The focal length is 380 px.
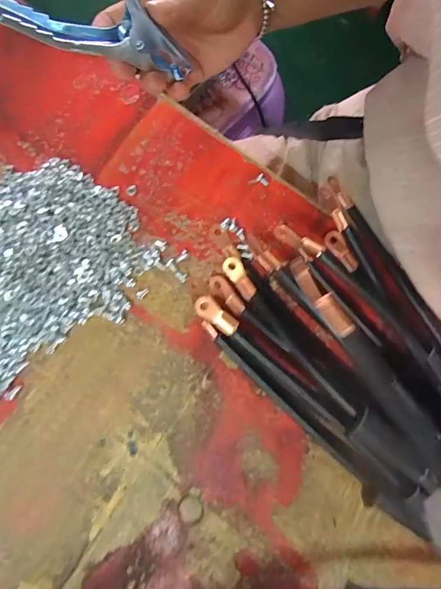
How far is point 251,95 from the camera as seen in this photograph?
633 millimetres

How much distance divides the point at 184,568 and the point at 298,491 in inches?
3.84

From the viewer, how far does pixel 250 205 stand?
0.321 metres

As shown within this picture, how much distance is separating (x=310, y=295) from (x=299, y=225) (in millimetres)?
59

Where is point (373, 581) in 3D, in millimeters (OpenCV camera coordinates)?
(111, 197, 315)

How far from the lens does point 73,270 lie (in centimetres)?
31.2

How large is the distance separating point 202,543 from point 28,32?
35.6 centimetres

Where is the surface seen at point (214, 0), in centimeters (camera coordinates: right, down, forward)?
(-0.4, -20.7, 23.0)

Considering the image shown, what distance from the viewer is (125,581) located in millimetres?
320

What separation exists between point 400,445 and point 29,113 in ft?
1.316

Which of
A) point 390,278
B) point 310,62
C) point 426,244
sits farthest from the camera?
point 310,62

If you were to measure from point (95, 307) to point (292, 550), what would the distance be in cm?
23.3

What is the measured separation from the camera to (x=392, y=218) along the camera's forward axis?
25.9cm

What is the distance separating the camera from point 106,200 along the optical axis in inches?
12.55

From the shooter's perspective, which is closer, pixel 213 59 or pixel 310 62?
pixel 213 59

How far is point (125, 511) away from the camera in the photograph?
1.052 feet

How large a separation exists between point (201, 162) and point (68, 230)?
126mm

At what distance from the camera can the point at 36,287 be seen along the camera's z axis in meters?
0.308

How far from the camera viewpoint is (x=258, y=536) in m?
0.319

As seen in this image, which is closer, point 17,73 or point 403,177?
point 403,177

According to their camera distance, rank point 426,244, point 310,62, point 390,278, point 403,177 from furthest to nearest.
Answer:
point 310,62 → point 390,278 → point 403,177 → point 426,244

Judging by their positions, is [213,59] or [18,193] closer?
[213,59]

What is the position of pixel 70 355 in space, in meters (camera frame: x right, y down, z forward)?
(-0.120, 0.042, 0.324)
